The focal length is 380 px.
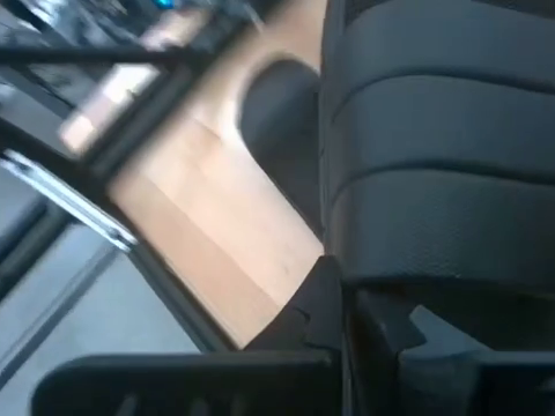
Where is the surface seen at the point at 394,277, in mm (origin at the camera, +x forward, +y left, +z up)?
(80, -26, -15)

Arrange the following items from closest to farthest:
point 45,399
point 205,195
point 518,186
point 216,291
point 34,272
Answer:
point 45,399, point 518,186, point 216,291, point 205,195, point 34,272

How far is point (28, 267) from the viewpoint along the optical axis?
0.49 meters

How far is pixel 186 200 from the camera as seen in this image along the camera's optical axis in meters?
0.43

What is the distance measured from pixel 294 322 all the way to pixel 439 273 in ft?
0.12

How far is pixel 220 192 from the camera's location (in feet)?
1.36

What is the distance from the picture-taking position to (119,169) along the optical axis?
50.4cm

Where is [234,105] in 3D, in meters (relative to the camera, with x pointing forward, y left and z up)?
(0.466, 0.052, 0.125)

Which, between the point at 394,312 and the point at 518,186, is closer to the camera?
the point at 394,312

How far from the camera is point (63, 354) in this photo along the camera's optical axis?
1.50 meters

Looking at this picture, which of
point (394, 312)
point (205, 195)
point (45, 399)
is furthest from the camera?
point (205, 195)

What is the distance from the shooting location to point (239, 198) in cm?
39.8

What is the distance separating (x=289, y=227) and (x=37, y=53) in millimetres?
301

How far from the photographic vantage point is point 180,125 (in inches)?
19.47

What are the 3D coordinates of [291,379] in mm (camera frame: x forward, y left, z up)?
(34, -1, -16)

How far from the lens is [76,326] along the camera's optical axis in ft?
4.99

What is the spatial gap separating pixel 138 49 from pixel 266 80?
165mm

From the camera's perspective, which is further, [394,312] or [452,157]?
[452,157]

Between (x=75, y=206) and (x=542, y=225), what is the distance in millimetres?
447

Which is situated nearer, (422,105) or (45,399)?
(45,399)

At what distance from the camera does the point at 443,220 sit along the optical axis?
0.276 ft

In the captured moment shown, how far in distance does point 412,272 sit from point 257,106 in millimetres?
333

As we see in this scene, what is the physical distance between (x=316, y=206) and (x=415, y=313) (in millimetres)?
250
